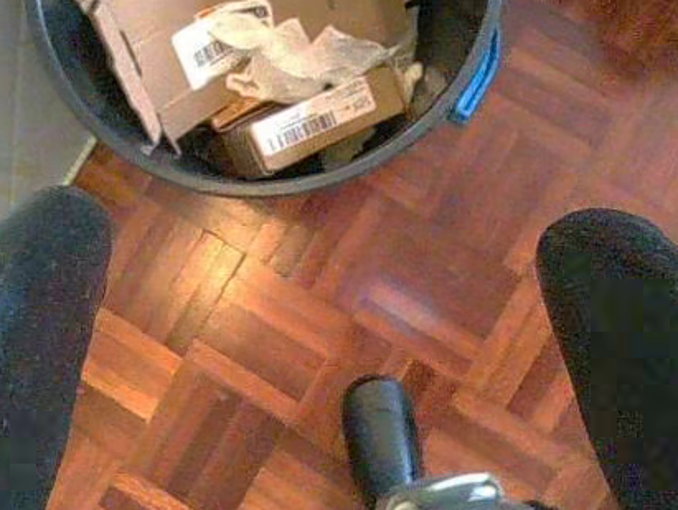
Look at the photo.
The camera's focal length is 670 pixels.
Pixel (223, 429) sits 66.3 centimetres from the camera.
The camera is separated from the reddish-brown parquet floor at (291, 299) by 66.9 centimetres.
The range from the camera to pixel (442, 324) is 67.1 centimetres.
The z-distance from the camera to pixel (279, 58) is 50.5 centimetres.
Measured from the camera, pixel (33, 154) is 53.5 centimetres away.
Of pixel (376, 155) and pixel (654, 458), the more distant from the viewpoint is pixel (376, 155).
